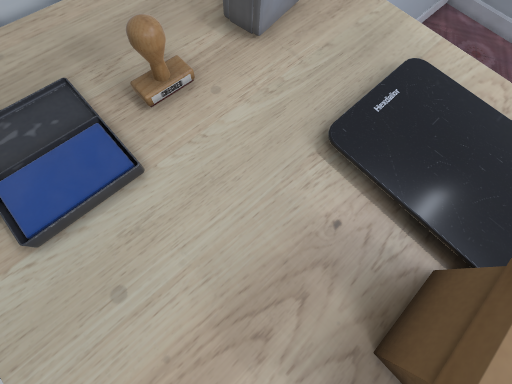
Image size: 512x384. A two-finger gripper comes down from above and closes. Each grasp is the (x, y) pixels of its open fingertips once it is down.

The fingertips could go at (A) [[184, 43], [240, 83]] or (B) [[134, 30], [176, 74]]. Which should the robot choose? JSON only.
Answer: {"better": "B", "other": "misses"}

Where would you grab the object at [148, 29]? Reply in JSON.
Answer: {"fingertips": [[110, 56], [194, 50]]}

